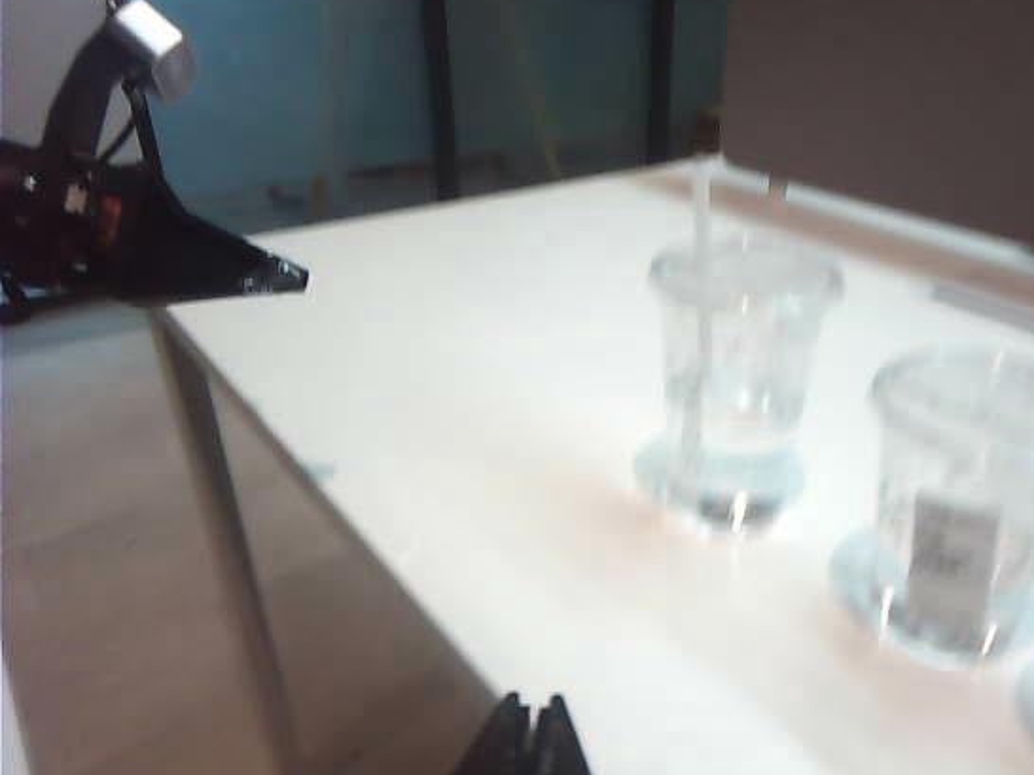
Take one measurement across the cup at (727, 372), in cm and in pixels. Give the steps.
Real size: about 15.7 cm
Edge pixels: (698, 523), (754, 234)
Size in the image = sqrt((754 - 698)^2 + (523 - 234)^2) = 294 px
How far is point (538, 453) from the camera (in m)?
0.54
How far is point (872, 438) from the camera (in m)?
0.57
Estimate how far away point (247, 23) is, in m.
2.63
